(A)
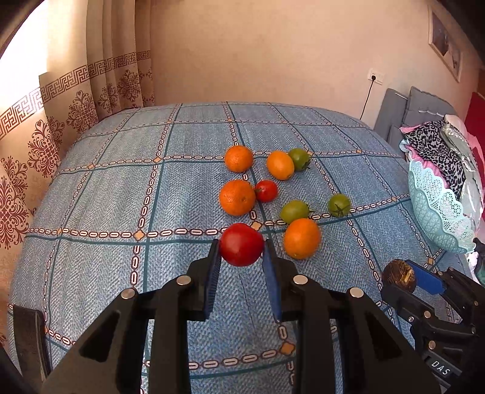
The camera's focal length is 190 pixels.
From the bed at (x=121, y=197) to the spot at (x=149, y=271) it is 107 millimeters.
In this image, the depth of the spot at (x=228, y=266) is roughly 165 millimeters.
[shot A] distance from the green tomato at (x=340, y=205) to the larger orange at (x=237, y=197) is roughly 123 millimeters
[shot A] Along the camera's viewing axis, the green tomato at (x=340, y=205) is 200 millimeters out.
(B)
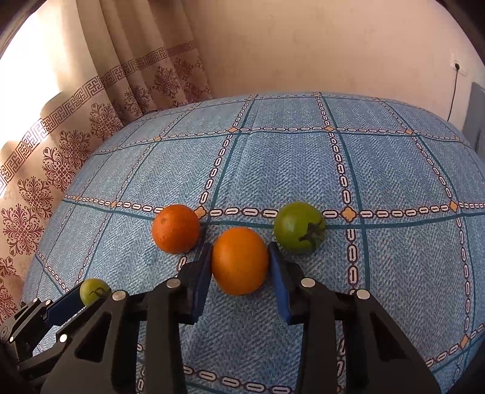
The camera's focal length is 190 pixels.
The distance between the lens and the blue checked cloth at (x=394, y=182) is 133 millimeters.
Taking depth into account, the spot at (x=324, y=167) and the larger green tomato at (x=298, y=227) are 87 millimeters apart.
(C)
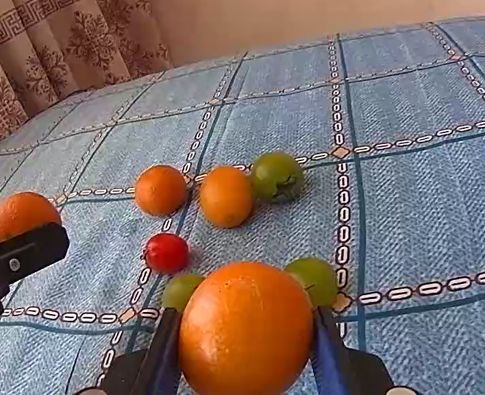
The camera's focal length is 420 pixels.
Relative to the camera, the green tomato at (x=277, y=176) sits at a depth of 265 millimeters.
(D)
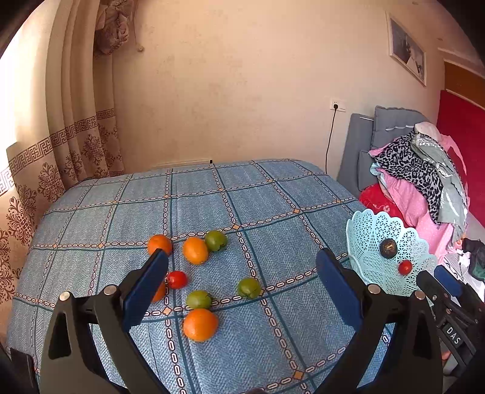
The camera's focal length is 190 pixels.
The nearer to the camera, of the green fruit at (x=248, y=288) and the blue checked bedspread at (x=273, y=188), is the green fruit.
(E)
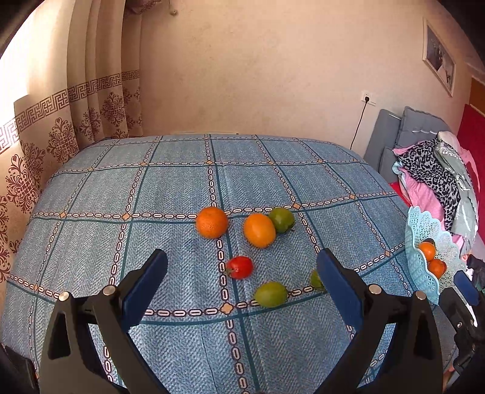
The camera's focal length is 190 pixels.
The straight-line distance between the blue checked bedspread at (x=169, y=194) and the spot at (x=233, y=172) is 117 millimeters.
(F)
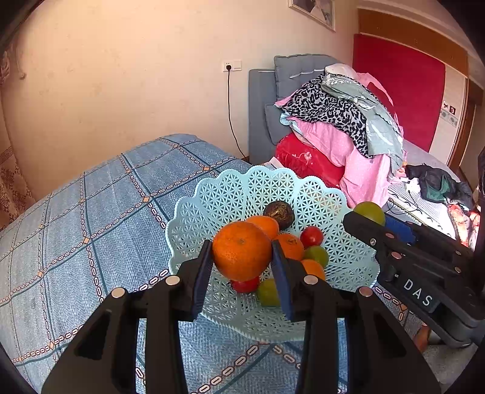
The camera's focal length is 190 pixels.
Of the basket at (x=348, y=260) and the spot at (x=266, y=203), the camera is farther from the spot at (x=266, y=203).
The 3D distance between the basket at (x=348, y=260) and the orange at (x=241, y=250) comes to 145 millimeters.
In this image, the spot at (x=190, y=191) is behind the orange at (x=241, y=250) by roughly 196 millimeters.
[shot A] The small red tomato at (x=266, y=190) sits 210 millimeters from the camera.
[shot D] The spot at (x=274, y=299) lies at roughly 217 millimeters from the camera.
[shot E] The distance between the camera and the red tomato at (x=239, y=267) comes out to 177 millimeters.
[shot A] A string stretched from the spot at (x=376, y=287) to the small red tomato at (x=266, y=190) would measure 173 millimeters.
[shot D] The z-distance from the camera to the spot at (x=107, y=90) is 693 millimeters.
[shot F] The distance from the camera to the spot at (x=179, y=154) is 389 millimeters.
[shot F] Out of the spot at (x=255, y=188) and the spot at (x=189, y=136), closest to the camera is the spot at (x=255, y=188).
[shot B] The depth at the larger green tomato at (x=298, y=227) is 107 millimeters.
